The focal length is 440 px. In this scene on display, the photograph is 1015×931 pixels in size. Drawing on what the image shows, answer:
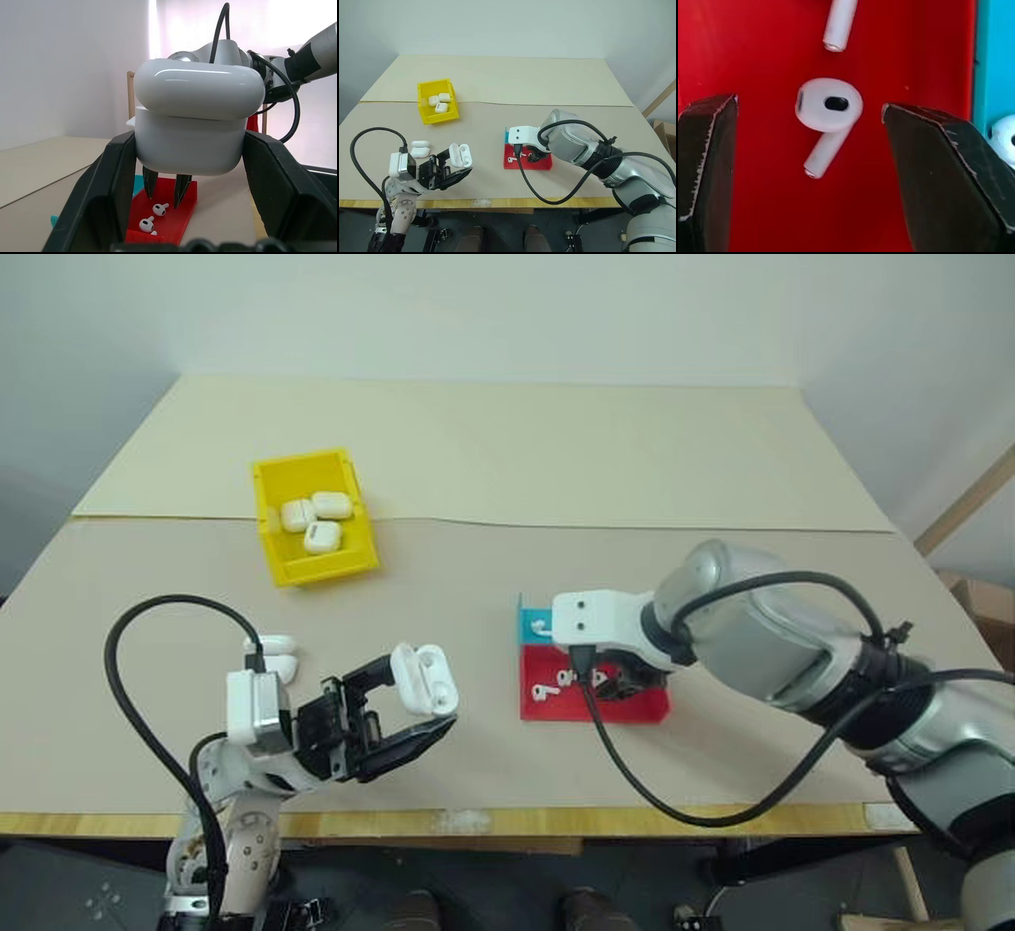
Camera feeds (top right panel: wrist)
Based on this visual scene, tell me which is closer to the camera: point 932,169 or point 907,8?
point 932,169

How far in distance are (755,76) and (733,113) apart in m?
0.018

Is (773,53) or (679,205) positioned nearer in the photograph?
(679,205)

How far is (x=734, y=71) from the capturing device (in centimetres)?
11.8

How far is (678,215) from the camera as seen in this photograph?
0.195 feet

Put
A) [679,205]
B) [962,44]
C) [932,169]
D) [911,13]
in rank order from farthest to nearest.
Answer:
[911,13]
[962,44]
[932,169]
[679,205]

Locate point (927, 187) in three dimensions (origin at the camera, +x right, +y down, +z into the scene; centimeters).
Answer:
(1.5, 1.1, 8.5)

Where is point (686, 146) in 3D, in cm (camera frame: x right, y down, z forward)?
(-2.6, 0.3, 7.0)

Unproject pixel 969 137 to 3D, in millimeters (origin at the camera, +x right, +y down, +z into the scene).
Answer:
(21, 2, 80)

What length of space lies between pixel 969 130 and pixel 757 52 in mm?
62

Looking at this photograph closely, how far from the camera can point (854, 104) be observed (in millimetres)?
120

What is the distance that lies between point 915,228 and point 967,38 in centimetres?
4.3

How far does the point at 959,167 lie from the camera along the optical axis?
7.4cm

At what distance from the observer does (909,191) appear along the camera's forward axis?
0.097 m

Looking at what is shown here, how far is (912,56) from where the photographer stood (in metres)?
0.128

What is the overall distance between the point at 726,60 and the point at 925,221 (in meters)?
0.066

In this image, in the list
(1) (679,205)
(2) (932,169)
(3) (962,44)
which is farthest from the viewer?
(3) (962,44)

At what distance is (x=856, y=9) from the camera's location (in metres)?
0.120

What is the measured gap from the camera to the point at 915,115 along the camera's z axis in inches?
3.73

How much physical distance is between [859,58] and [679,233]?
0.261ft

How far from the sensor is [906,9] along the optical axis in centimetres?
12.4

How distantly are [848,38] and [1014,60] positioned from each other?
53 millimetres

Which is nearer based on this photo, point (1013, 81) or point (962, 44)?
point (962, 44)
